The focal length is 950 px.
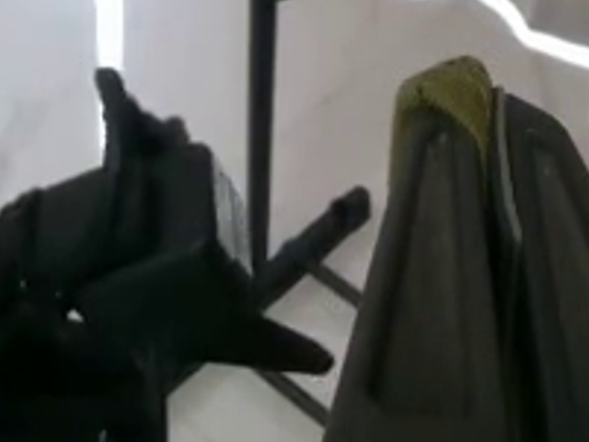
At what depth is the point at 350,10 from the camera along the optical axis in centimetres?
151.0

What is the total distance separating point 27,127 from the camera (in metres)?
1.322

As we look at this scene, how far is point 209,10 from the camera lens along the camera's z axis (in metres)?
1.492

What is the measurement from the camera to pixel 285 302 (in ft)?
3.837

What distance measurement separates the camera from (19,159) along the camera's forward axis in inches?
50.74

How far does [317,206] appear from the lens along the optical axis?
4.141 feet

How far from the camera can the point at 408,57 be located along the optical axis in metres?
1.446
